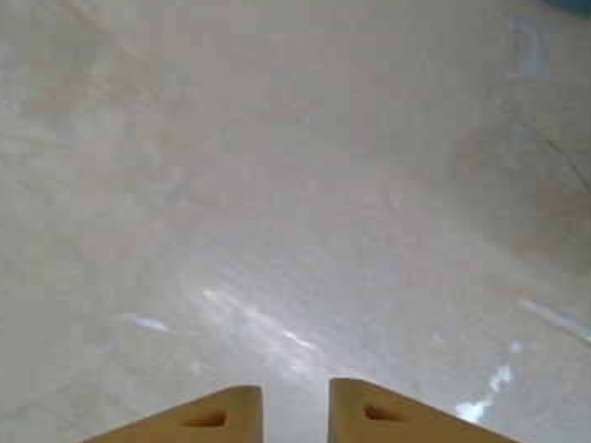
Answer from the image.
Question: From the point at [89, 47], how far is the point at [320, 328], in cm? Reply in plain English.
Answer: Somewhere around 11 centimetres.

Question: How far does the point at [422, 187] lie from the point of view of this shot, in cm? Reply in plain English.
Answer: It's 17 centimetres away.

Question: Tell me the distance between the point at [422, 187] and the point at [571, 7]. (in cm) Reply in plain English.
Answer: Looks like 5 centimetres.

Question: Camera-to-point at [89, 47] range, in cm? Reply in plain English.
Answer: That's 21 centimetres.

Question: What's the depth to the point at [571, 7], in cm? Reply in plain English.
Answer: The point at [571, 7] sits about 13 centimetres away.

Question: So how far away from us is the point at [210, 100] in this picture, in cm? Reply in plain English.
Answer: About 19 centimetres.

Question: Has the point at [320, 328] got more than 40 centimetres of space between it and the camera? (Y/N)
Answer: N.

